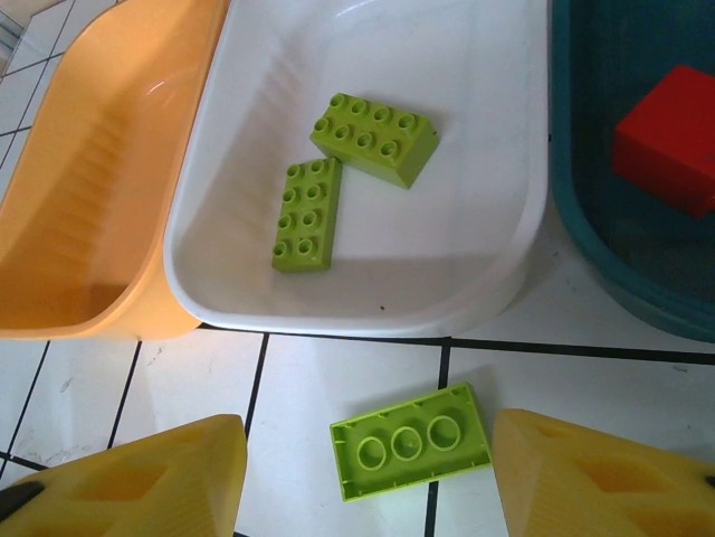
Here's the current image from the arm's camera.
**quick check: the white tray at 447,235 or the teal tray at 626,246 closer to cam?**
teal tray

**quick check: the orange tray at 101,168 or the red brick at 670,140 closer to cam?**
red brick

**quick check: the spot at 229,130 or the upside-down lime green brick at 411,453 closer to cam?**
upside-down lime green brick at 411,453

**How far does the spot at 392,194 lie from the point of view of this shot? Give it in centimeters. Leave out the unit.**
23.2

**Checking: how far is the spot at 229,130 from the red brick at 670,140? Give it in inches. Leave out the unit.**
7.8

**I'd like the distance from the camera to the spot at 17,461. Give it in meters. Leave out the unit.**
0.295

